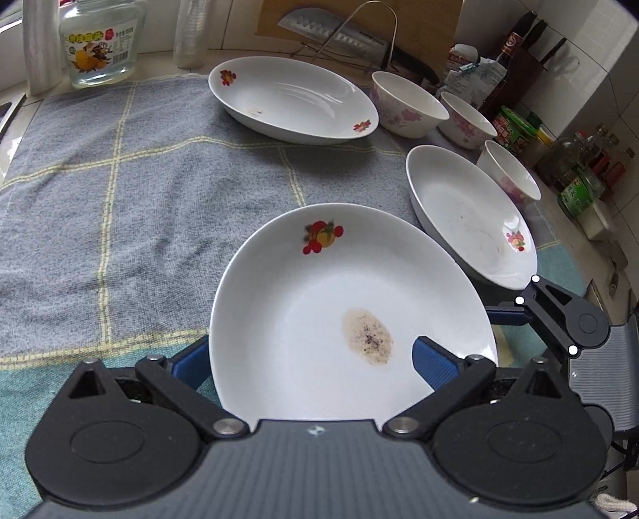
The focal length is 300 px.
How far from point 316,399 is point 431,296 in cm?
11.1

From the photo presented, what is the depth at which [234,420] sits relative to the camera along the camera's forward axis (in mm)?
61

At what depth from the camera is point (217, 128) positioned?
9.23 inches

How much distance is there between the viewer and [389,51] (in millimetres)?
354

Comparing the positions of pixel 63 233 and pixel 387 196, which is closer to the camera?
pixel 63 233

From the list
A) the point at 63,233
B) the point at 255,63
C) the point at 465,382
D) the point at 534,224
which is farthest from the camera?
the point at 534,224

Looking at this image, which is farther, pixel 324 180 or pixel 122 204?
pixel 324 180

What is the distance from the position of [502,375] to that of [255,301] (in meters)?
0.12

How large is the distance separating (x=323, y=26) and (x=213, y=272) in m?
0.36

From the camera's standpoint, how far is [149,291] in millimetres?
149

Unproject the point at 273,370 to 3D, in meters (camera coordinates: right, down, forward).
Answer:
(-0.022, 0.052, 0.145)

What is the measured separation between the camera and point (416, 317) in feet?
0.64

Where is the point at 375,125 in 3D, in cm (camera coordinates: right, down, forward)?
(5.9, -14.3, 26.9)

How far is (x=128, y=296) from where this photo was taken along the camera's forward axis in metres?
0.14

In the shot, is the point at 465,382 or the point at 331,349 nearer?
the point at 465,382

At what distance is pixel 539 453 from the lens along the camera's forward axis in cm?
3.9

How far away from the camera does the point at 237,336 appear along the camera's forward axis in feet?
0.44

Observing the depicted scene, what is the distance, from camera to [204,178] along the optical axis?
0.653 feet

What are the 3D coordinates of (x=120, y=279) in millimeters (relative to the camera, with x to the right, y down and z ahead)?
(-113, 6, 146)

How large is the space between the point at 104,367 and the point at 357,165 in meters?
0.26

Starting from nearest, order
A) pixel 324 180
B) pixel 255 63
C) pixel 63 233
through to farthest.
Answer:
1. pixel 63 233
2. pixel 324 180
3. pixel 255 63

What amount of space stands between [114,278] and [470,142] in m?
0.46

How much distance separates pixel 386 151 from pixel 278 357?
257mm
